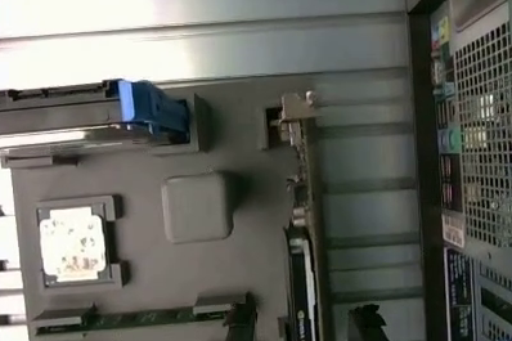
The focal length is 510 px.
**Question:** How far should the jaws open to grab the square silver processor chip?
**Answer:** 0.043 m

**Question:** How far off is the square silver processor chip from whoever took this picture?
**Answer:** 0.343 m

